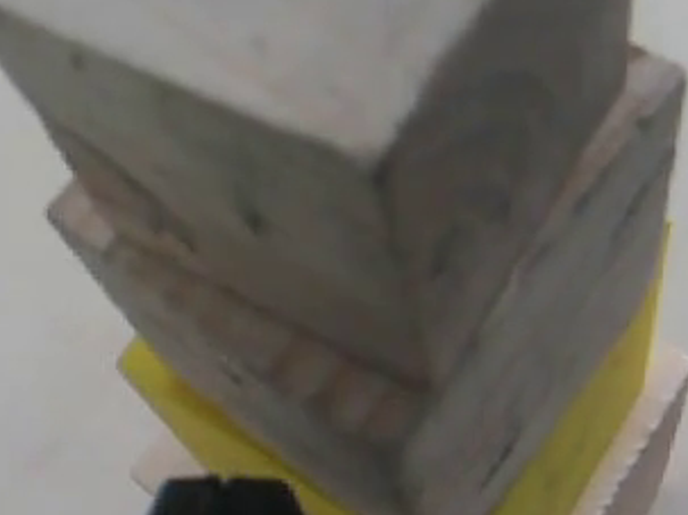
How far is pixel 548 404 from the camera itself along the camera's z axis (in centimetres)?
14.1

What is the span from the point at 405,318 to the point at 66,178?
0.943ft

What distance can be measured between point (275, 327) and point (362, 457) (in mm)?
16

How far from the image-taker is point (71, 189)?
12.1 centimetres

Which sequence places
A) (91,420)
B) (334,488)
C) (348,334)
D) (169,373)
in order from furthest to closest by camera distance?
1. (91,420)
2. (169,373)
3. (334,488)
4. (348,334)

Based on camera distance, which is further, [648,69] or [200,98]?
[648,69]

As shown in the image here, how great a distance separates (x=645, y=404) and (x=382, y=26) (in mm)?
153

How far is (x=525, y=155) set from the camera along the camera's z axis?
0.308ft

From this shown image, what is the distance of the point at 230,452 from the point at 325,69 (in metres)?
0.100

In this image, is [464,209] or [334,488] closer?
[464,209]

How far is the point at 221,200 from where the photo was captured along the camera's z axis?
89 mm

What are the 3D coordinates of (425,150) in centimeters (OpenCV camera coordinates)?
(0.5, -0.7, 7.6)

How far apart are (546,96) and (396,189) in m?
0.023

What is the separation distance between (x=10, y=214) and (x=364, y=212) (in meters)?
0.300

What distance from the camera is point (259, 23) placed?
7.6 cm

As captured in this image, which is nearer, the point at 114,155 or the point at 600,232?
the point at 114,155

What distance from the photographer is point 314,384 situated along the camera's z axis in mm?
107

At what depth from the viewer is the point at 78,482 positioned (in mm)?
307

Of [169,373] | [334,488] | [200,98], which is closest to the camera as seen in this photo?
[200,98]

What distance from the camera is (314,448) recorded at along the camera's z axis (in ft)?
0.406

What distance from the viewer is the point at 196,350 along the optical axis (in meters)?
0.124

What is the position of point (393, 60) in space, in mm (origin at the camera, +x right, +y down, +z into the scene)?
(3, -13, 73)

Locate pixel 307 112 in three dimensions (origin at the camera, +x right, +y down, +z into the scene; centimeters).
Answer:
(-0.2, -0.9, 7.2)
